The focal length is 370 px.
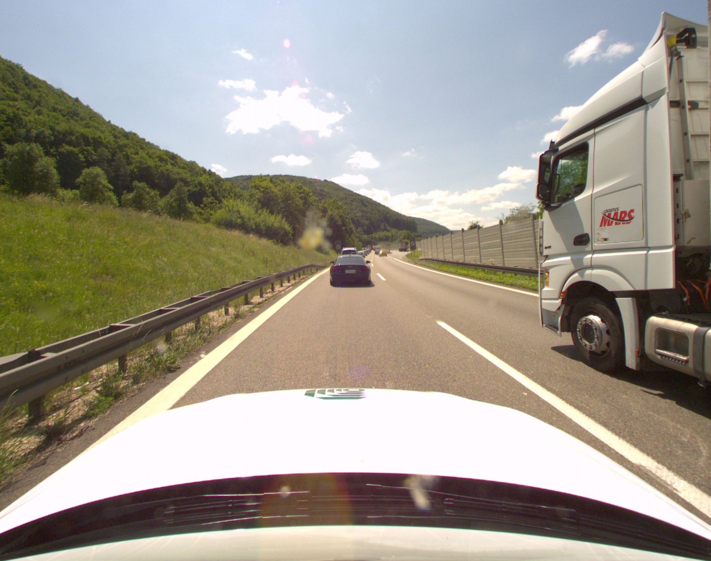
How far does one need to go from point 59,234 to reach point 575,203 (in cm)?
1464

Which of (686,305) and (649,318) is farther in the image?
(649,318)

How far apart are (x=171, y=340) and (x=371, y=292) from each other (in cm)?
877

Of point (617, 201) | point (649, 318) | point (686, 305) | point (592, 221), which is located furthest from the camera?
point (592, 221)

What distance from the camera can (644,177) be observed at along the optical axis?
4027 millimetres

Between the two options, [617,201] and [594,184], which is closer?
[617,201]

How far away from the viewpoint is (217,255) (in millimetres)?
20304

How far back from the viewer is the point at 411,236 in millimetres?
66094

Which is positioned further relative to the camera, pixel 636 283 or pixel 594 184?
pixel 594 184

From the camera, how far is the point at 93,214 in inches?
649

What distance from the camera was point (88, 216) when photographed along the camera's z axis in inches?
585

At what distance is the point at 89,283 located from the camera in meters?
9.74

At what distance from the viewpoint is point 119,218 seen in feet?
55.9

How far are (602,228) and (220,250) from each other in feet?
69.7

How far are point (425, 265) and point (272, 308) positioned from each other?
1046 inches

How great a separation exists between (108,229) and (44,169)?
230 ft

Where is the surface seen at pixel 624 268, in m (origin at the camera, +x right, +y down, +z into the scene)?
(2.99, -0.15, 4.39)

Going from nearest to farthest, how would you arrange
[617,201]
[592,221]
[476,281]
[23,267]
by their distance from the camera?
[617,201] < [592,221] < [23,267] < [476,281]

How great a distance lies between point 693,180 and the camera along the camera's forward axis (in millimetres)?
3508

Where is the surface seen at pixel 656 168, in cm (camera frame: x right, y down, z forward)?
(301, -113, 388)

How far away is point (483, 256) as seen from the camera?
1033 inches

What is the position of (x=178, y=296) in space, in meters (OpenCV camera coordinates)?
(-5.51, 0.46, 11.08)

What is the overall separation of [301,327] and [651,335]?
5.44m
